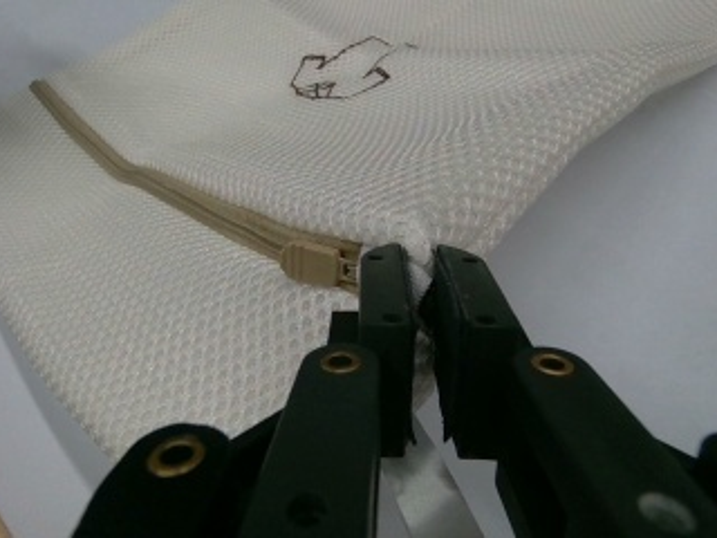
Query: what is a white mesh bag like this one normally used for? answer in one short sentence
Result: it's normally used to hold delicate clothes in the wash.
Query: I'd like to know which is nearer the camera: the spot at [86, 45] or the spot at [84, 252]. Answer in a sentence.
Result: Between the spot at [86, 45] and the spot at [84, 252], the one more in the foreground is the spot at [84, 252].
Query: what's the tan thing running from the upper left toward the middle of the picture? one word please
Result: zipper
Query: The zipper slider at [310, 263] — depth? (Unit: cm) Answer in a sentence.
Result: The range from the camera to the zipper slider at [310, 263] is 11.8 centimeters.
Query: Check whether the distance from the camera to the spot at [41, 167] exceeds 17 centimeters.
Result: yes
Query: From the camera, how far is the spot at [615, 234]? (Unit: cm) Answer in a sentence.
Result: Relative to the camera, the spot at [615, 234] sits at a depth of 17.6 centimeters.
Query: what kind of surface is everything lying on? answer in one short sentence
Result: it's lying on a plain, pale whitish surface.
